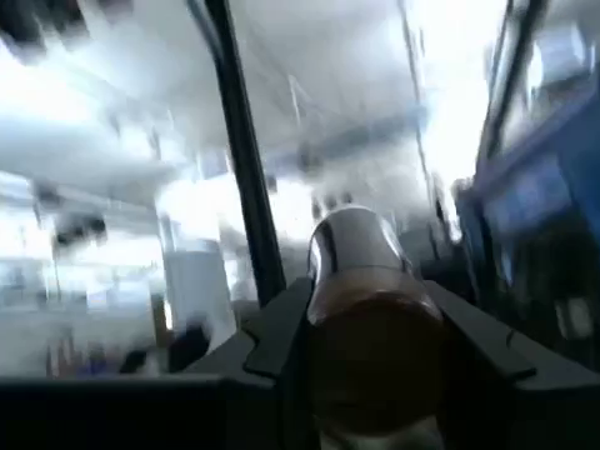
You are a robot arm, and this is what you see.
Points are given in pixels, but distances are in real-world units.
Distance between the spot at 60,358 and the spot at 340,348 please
About 4.15 m.

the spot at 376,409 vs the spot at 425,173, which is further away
The more distant is the spot at 425,173.

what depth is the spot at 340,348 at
About 0.08 m.

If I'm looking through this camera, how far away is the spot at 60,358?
I'd say 3.54 m.

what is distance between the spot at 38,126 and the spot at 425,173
About 3.20 m, straight-line.

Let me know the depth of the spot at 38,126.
Close to 2.97 m.

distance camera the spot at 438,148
3.72 m.

